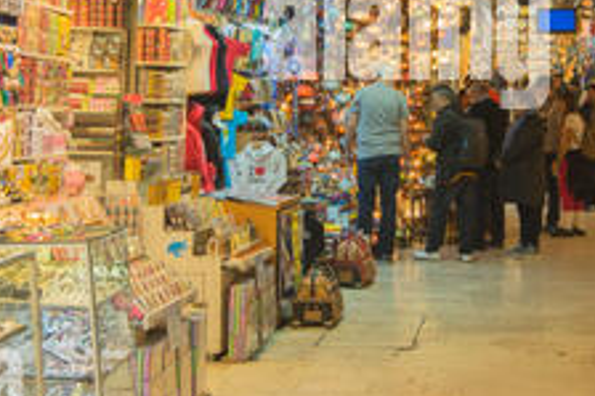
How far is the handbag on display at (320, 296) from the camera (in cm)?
607.0
